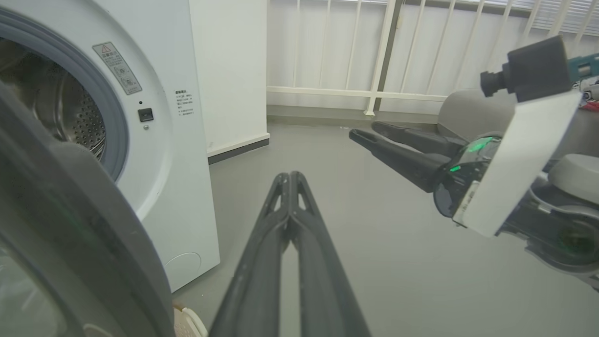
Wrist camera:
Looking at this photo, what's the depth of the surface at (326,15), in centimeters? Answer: 153.4 centimeters
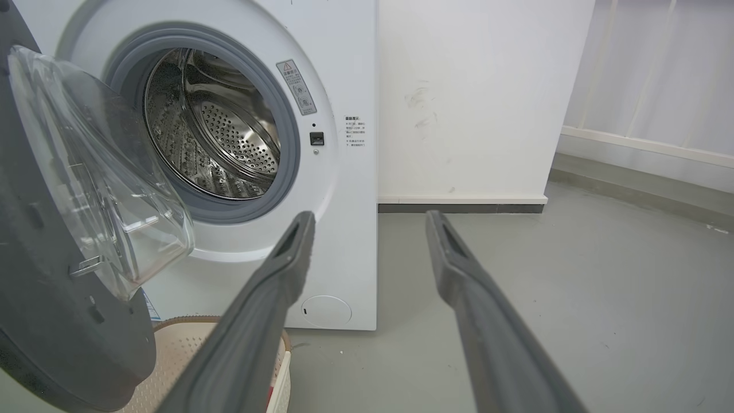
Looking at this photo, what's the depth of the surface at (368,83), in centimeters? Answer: 40.2 centimeters
